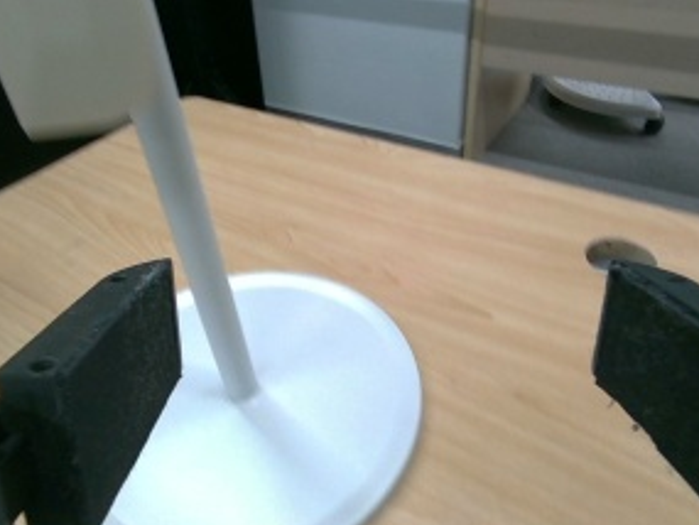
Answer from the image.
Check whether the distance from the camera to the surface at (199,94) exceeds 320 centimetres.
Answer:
No
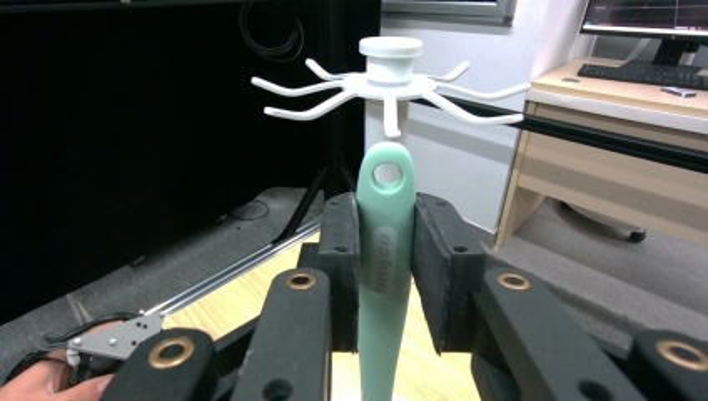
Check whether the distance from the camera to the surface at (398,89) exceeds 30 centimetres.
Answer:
No
